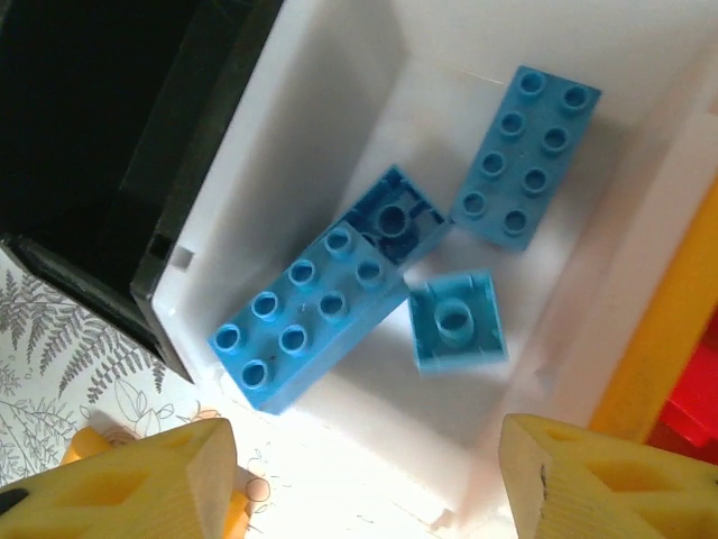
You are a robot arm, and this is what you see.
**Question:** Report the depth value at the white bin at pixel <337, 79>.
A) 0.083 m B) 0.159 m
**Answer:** B

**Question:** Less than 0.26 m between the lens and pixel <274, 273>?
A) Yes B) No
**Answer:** A

